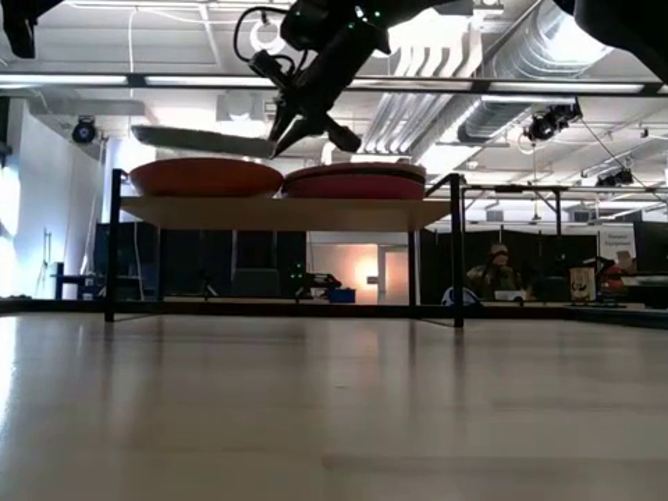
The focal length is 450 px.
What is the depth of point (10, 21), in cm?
45.0
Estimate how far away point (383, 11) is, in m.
0.58
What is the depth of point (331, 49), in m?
0.59
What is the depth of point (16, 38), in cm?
44.9
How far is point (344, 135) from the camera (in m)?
0.61
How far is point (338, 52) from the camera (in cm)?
58.5
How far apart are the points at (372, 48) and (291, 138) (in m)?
0.16
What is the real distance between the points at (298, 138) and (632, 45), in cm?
37.1
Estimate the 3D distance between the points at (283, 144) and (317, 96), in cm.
7.5
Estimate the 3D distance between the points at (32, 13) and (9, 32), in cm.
3.5
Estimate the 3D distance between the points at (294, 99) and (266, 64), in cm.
5.6
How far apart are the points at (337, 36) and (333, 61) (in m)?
0.04
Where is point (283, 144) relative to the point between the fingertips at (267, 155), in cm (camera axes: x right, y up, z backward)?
2.1, 1.2, 1.3
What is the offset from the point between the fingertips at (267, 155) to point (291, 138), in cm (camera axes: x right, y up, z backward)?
3.2, 1.9, 1.7
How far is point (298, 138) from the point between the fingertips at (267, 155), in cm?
4.9
